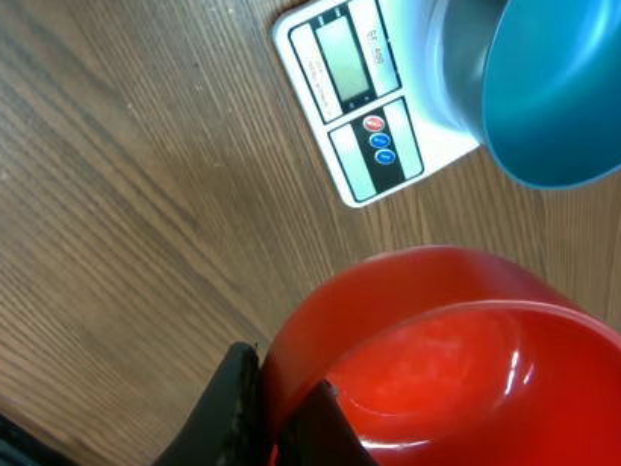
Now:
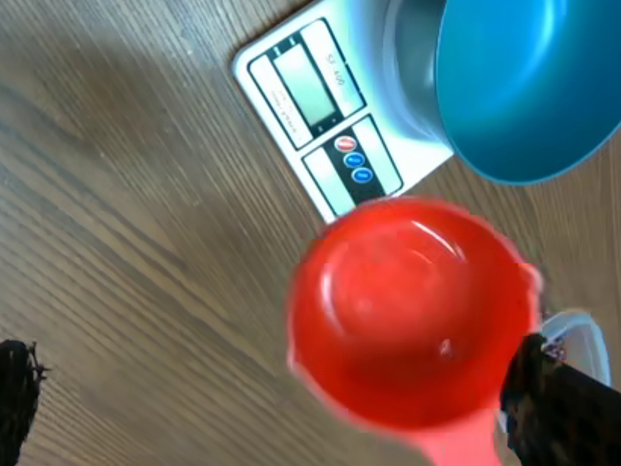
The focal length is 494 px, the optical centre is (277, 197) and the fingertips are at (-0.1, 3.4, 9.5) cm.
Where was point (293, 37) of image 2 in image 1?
[339, 8]
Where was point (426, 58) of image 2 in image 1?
[478, 50]
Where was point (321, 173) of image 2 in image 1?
[345, 149]
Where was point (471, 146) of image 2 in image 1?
[501, 142]
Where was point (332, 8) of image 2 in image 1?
out of view
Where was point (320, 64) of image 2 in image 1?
[362, 39]
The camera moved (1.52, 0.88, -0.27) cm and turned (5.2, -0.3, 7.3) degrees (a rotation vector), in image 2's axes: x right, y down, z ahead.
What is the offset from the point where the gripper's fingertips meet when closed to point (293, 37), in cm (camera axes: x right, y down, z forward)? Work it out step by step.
In image 1: (339, 8)
Lens distortion: small
Without the rotation = (339, 8) rotated by (-5.2, 0.3, -7.3) degrees = (319, 51)
Disparity in x = 319 - 293 = 26 px
Pixels from centre = 319 - 277 = 42 px
Depth = (focal length × move right - pixels from centre × move ahead) / disparity = (494 × 1.52 - 42 × (-0.27)) / 26 = (750.88 - (-11.34)) / 26 = 762.22 / 26 = 29.3 cm
Right of the camera = (x - centre x) × depth / focal length = (293 - 277) × 29.3 / 494 = 0.9 cm
Down from the camera = (y - centre y) × depth / focal length = (37 - 197) × 29.3 / 494 = -9.5 cm
From the fingertips = (right, down, depth) - fingertips = (0.9, -9.5, 29.3) - (-0.1, 3.4, 9.5) = (1.0, -12.9, 19.8) cm
Between the fingers? no
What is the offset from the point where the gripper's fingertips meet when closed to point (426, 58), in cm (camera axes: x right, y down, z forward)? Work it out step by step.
In image 1: (478, 50)
Lens distortion: small
Without the rotation = (478, 50) rotated by (-5.2, 0.3, -7.3) degrees = (459, 74)
Disparity in x = 459 - 426 = 33 px
Pixels from centre = 459 - 277 = 182 px
Depth = (focal length × move right - pixels from centre × move ahead) / disparity = (494 × 1.52 - 182 × (-0.27)) / 33 = (750.88 - (-49.14)) / 33 = 800.02 / 33 = 24.2 cm
Right of the camera = (x - centre x) × depth / focal length = (426 - 277) × 24.2 / 494 = 7.3 cm
Down from the camera = (y - centre y) × depth / focal length = (58 - 197) × 24.2 / 494 = -6.8 cm
From the fingertips = (right, down, depth) - fingertips = (7.3, -6.8, 24.2) - (-0.1, 3.4, 9.5) = (7.4, -10.2, 14.7) cm
Between the fingers? no
